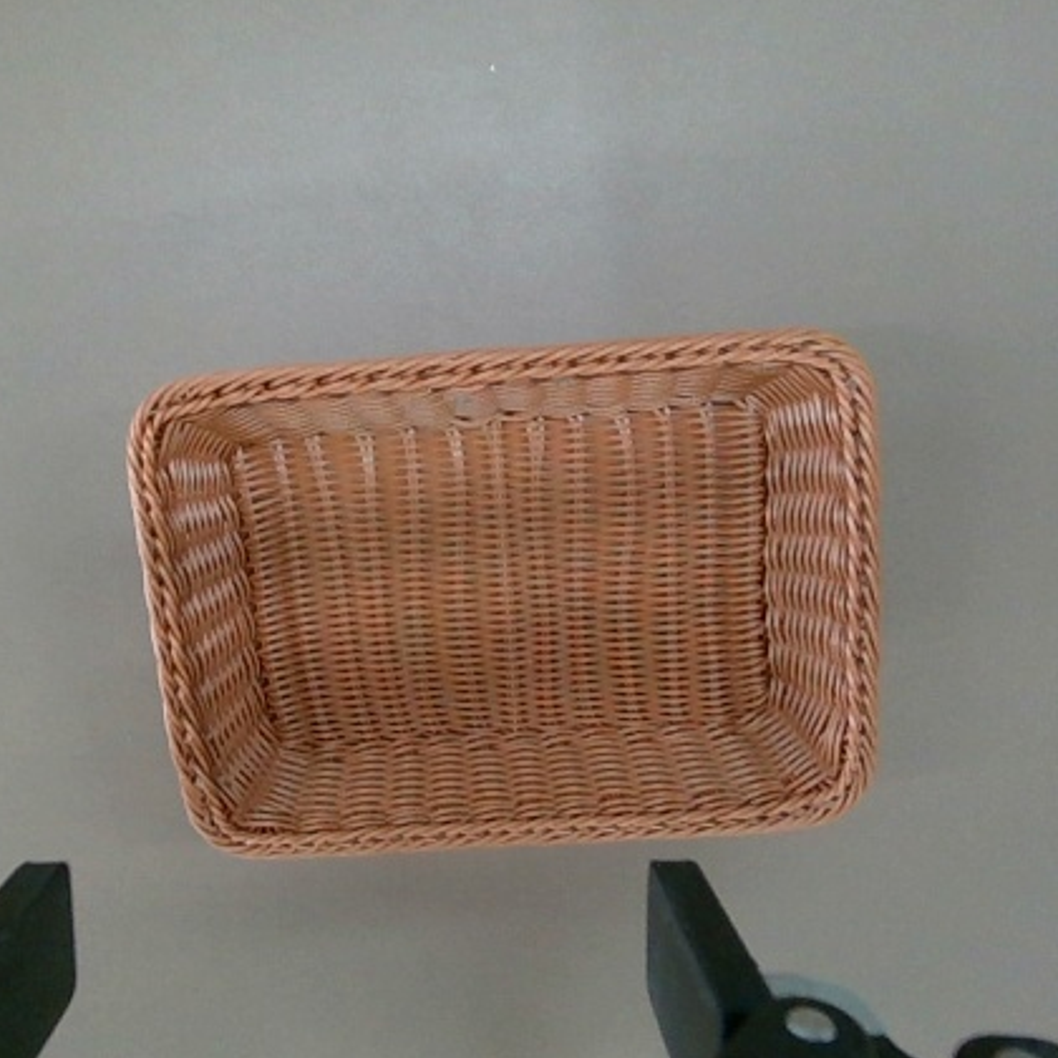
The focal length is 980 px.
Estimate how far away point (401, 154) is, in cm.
47.3
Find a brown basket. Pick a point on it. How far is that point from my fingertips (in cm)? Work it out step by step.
Where the fingertips would meet: at (362, 883), depth ≈ 16.4 cm
Brown basket: at (512, 593), depth ≈ 50.9 cm
Forward = object depth − fingertip depth = 50.9 − 16.4 = 34.5 cm
Right of the fingertips ≈ 5.7 cm
Down from the fingertips ≈ -2.1 cm
Straight-line distance = √(forward² + right² + down²) = √(34.5² + 5.7² + (-2.1)²) = 35.0 cm
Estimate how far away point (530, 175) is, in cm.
47.3
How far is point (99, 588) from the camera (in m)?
0.519
